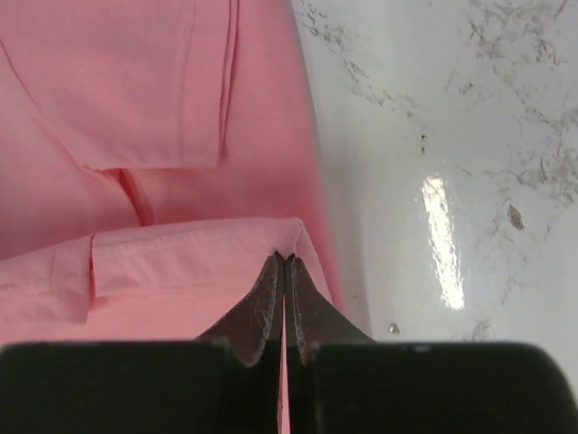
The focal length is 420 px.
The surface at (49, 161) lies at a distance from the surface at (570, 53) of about 25.6cm.
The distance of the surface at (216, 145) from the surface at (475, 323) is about 15.5cm.
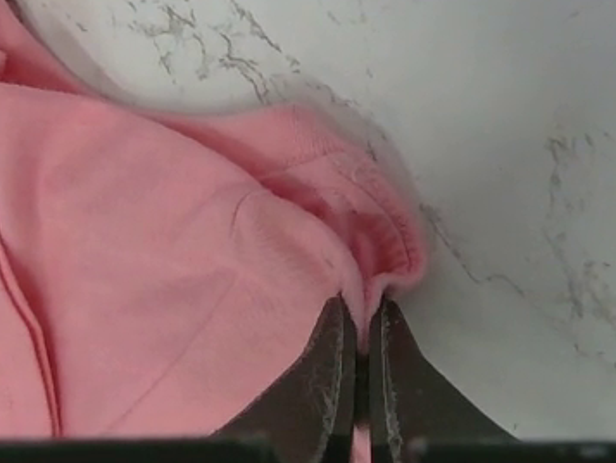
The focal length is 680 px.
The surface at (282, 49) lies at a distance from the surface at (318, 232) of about 4.4cm.
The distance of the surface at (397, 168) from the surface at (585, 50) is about 4.6cm.
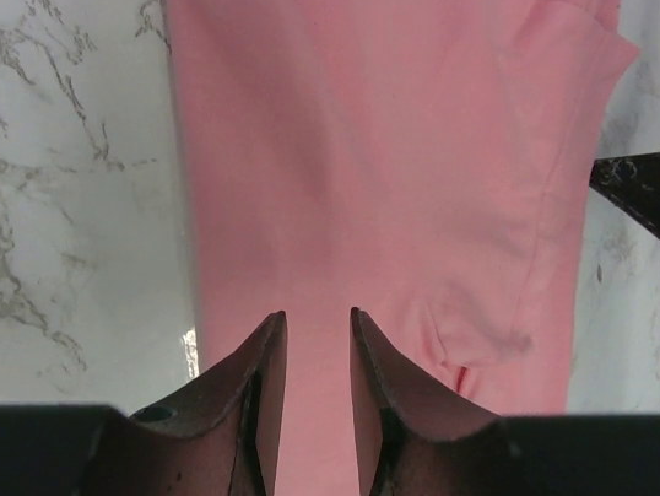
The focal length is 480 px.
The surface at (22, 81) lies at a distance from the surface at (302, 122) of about 8.9cm.
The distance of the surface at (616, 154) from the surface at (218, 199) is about 25.0cm.
